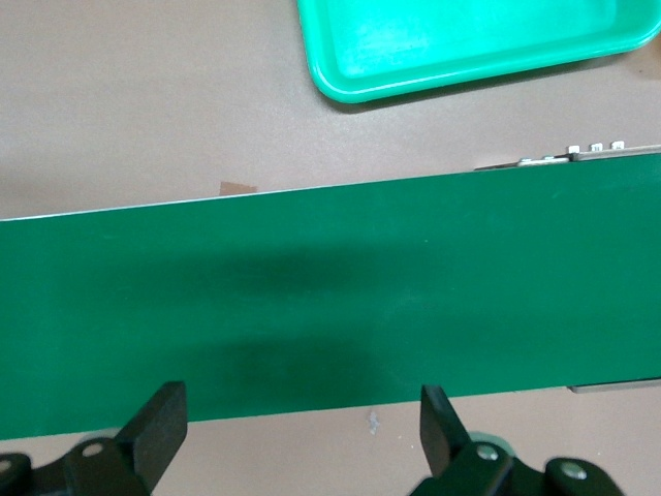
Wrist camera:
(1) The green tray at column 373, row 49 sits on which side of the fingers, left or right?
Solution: right
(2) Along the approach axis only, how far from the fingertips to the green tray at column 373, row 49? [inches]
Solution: ~6.2 inches
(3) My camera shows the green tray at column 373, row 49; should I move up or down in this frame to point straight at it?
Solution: up
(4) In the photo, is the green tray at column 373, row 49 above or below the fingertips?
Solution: above
